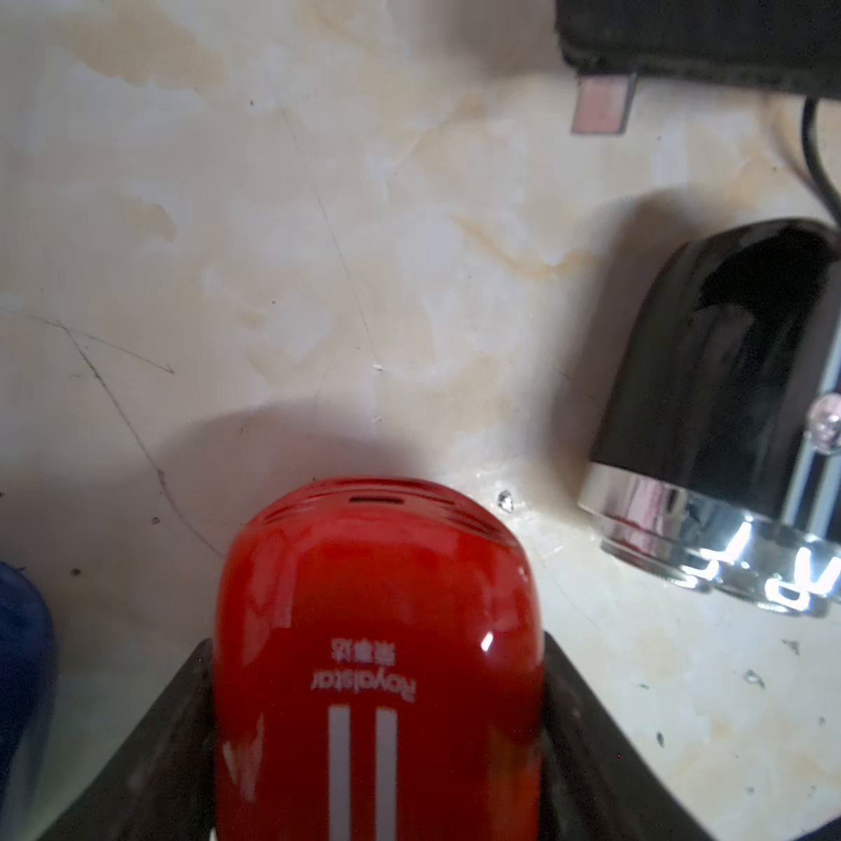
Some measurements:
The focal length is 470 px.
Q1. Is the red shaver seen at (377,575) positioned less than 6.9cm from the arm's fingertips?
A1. Yes.

